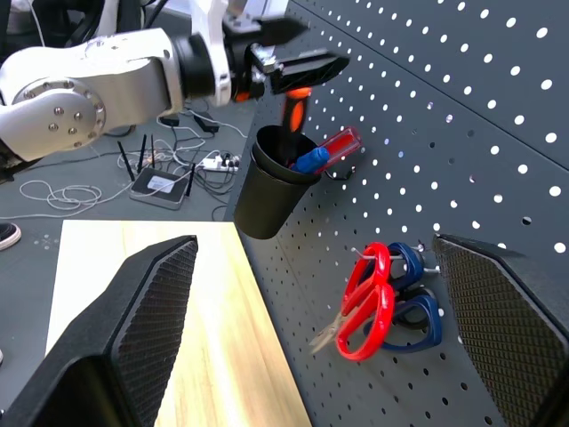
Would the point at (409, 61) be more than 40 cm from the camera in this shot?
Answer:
no
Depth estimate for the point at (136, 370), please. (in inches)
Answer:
2.5 in or so.
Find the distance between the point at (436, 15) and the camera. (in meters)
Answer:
Maybe 0.275 m.
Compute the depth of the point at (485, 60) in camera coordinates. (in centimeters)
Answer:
It's roughly 23.6 cm from the lens.
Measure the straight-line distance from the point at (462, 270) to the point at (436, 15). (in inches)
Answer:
It's about 10.4 in.
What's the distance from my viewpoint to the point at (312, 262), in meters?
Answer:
Its depth is about 0.431 m.
